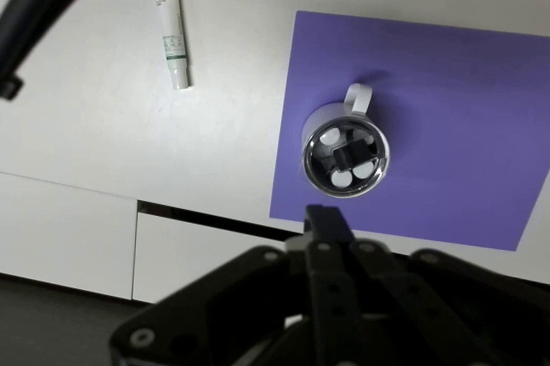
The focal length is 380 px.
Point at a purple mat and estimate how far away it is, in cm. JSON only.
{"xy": [461, 155], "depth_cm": 46.6}
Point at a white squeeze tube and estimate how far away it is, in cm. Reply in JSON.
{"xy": [174, 45], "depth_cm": 43.5}
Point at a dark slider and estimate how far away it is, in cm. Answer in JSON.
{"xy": [353, 154], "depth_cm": 38.1}
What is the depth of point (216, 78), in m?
0.463
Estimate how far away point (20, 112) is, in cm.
50.6
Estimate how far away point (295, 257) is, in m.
0.130
